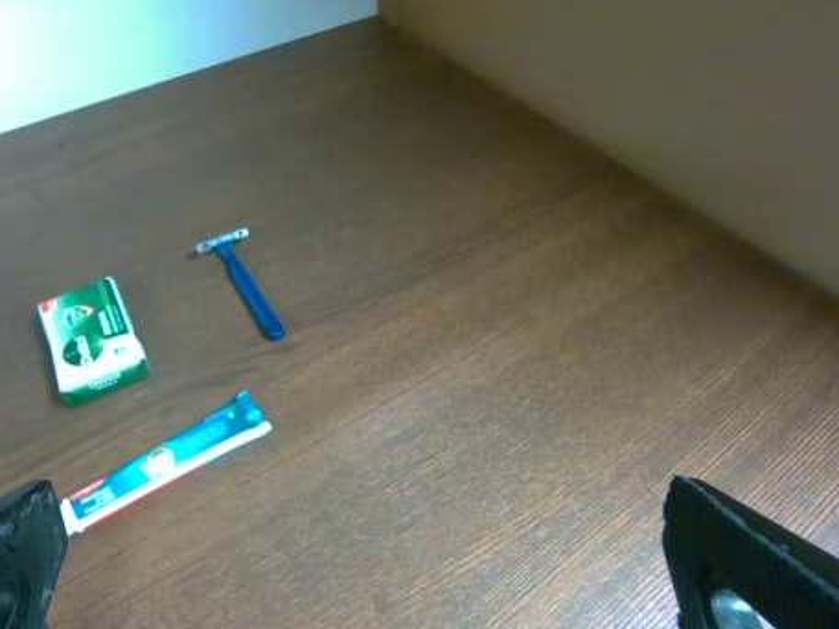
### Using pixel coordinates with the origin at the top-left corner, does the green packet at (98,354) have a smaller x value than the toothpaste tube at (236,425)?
Yes

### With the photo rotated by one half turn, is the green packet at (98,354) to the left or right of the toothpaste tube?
Right

